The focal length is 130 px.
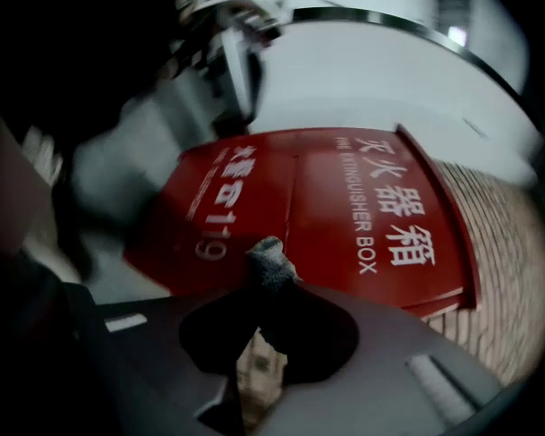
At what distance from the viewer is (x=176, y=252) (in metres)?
0.176

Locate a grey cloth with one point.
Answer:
(271, 259)

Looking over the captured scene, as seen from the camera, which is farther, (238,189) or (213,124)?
(213,124)

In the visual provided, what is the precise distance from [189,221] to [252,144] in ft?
0.653

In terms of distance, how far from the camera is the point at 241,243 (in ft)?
0.524

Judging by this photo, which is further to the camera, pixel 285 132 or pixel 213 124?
pixel 213 124

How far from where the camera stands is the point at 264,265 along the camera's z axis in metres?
0.108

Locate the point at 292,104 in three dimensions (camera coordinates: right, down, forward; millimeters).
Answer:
(71, -410, 396)

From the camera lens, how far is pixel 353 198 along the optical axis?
0.152 meters

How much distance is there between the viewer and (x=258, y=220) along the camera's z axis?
17.0 cm

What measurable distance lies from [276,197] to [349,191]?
3.84 inches

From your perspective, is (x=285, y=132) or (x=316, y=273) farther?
(x=285, y=132)

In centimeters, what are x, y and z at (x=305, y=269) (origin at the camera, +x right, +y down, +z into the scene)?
(3.3, 5.2, 12.8)

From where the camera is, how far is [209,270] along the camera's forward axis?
0.152 metres

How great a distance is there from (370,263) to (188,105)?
595 millimetres

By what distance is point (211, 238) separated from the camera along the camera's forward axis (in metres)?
0.174

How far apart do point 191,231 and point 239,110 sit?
177mm

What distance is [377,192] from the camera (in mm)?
147
